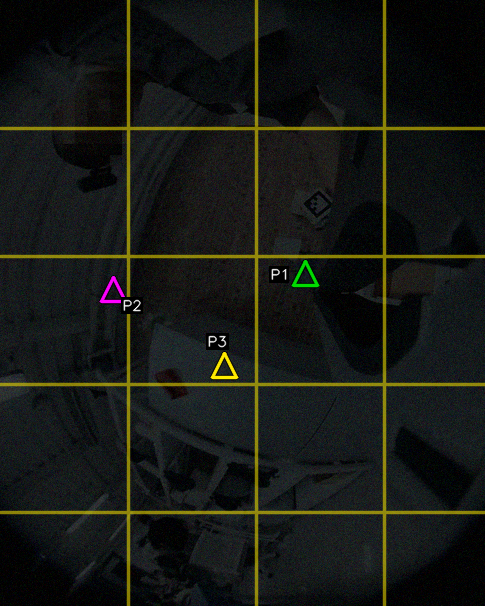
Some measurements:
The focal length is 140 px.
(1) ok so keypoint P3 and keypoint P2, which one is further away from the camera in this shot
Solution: Keypoint P2
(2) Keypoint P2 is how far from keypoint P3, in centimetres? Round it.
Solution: Approx. 136 centimetres
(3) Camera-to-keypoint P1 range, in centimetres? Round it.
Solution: Approx. 33 centimetres
